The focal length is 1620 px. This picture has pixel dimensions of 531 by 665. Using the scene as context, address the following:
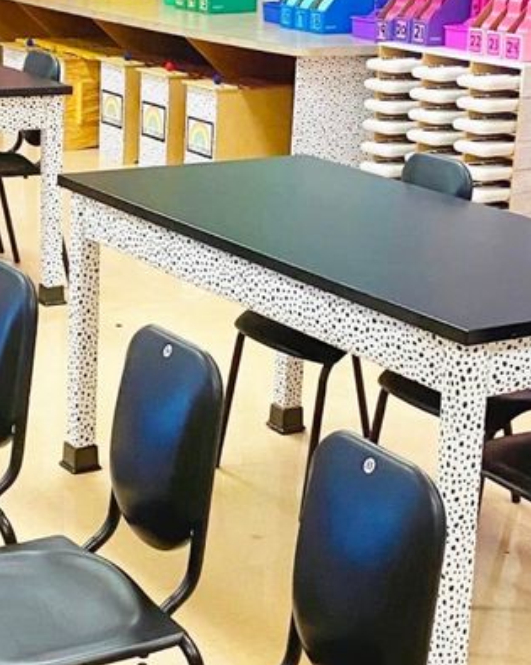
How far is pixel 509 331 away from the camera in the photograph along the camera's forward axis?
9.39 feet

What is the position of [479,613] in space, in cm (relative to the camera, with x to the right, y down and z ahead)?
(46, 61, 355)

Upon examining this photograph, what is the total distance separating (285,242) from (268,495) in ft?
3.03

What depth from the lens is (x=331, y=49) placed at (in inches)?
279

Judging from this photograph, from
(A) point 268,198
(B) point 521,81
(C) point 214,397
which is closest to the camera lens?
(C) point 214,397

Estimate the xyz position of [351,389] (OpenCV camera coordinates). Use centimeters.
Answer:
(26, 17, 502)

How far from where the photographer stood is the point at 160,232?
146 inches

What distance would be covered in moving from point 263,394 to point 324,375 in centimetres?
94

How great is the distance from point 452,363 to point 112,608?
0.79 meters

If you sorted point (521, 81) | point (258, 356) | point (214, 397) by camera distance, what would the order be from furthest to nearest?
point (521, 81), point (258, 356), point (214, 397)

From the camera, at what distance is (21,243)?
6546mm

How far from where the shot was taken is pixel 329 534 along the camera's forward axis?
2.24 m

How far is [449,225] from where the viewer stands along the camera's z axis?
3.73 metres

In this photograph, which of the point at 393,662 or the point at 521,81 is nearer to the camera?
the point at 393,662

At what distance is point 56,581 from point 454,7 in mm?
4960

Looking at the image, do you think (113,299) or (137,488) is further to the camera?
(113,299)

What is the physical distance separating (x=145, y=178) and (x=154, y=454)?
1583mm

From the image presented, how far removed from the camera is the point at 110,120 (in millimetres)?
8408

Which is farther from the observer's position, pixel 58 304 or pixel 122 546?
pixel 58 304

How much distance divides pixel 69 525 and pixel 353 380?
1442mm

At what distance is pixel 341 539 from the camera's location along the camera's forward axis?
2224 millimetres

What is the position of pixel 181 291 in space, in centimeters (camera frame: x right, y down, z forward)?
(-31, -15, 603)

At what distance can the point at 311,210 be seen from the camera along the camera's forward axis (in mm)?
3797
